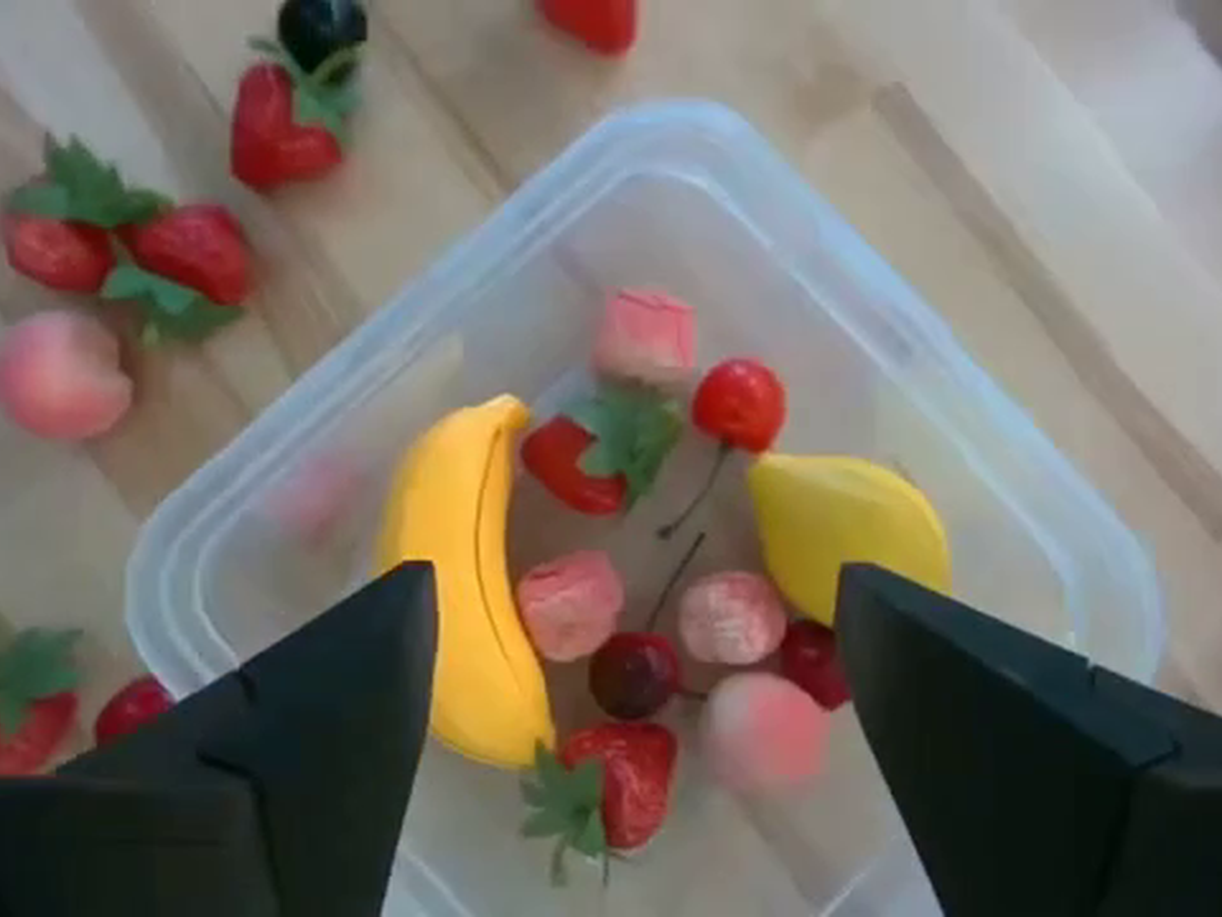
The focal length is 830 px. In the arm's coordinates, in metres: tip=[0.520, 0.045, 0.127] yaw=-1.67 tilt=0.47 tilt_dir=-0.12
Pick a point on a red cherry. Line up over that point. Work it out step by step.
Red cherry: pixel (808, 653)
Spot straight below the gripper: (618, 574)
Error right in the image ≈ 0.050 m
Error up in the image ≈ -0.020 m
Image right, in the arm's axes = (cos(yaw), sin(yaw)) = (cos(-1.67), sin(-1.67)) = (-0.099, -0.995)
Image up, in the arm's axes = (-sin(yaw), cos(yaw)) = (0.995, -0.099)
Move = error right × image right + error up × image up = 0.050 × (-0.099, -0.995) + (-0.020) × (0.995, -0.099) = (-0.025, -0.048) m
Goal = tip + move = (0.520, 0.045) + (-0.025, -0.048) = (0.495, -0.003) m
Distance to move = √((-0.025)² + (-0.048)²) = 0.054 m
Lined up before the move (within 0.02 m)? 0.054 ≥ 0.02, so no
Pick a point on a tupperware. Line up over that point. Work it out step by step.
Tupperware: pixel (668, 207)
Spot straight below the gripper: (618, 574)
Error right in the image ≈ 0.015 m
Error up in the image ≈ 0.109 m
Image right, in the arm's axes = (cos(yaw), sin(yaw)) = (cos(-1.67), sin(-1.67)) = (-0.099, -0.995)
Image up, in the arm's axes = (-sin(yaw), cos(yaw)) = (0.995, -0.099)
Move = error right × image right + error up × image up = 0.015 × (-0.099, -0.995) + 0.109 × (0.995, -0.099) = (0.107, -0.026) m
Goal = tip + move = (0.520, 0.045) + (0.107, -0.026) = (0.627, 0.019) m
Distance to move = √(0.107² + (-0.026)²) = 0.110 m
Lined up before the move (within 0.02 m)? 0.110 ≥ 0.02, so no
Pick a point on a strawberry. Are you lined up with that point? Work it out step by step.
Strawberry: pixel (1, 714)
Spot straight below the gripper: (618, 574)
Error right in the image ≈ -0.156 m
Error up in the image ≈ -0.035 m
Image right, in the arm's axes = (cos(yaw), sin(yaw)) = (cos(-1.67), sin(-1.67)) = (-0.099, -0.995)
Image up, in the arm's axes = (-sin(yaw), cos(yaw)) = (0.995, -0.099)
Move = error right × image right + error up × image up = -0.156 × (-0.099, -0.995) + (-0.035) × (0.995, -0.099) = (-0.019, 0.159) m
Goal = tip + move = (0.520, 0.045) + (-0.019, 0.159) = (0.501, 0.204) m
Distance to move = √((-0.019)² + 0.159²) = 0.160 m
Lined up (within 0.02 m)? 0.160 ≥ 0.02, so no
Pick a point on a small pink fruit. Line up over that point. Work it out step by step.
Small pink fruit: pixel (62, 385)
Spot straight below the gripper: (618, 574)
Error right in the image ≈ -0.141 m
Error up in the image ≈ 0.047 m
Image right, in the arm's axes = (cos(yaw), sin(yaw)) = (cos(-1.67), sin(-1.67)) = (-0.099, -0.995)
Image up, in the arm's axes = (-sin(yaw), cos(yaw)) = (0.995, -0.099)
Move = error right × image right + error up × image up = -0.141 × (-0.099, -0.995) + 0.047 × (0.995, -0.099) = (0.061, 0.136) m
Goal = tip + move = (0.520, 0.045) + (0.061, 0.136) = (0.581, 0.181) m
Distance to move = √(0.061² + 0.136²) = 0.149 m
Lined up before the move (within 0.02 m)? 0.149 ≥ 0.02, so no
